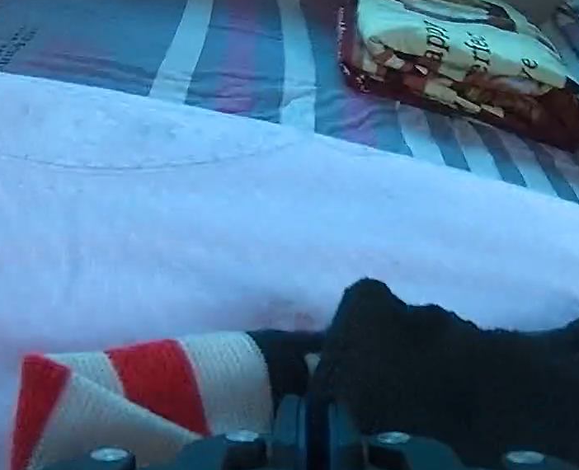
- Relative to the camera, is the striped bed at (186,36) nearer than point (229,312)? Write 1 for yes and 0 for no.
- 0
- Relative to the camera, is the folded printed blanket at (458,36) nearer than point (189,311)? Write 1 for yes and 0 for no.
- 0
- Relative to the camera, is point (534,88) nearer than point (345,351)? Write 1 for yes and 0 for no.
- 0
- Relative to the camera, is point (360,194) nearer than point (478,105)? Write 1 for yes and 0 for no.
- 1
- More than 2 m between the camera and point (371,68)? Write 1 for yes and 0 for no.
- 0
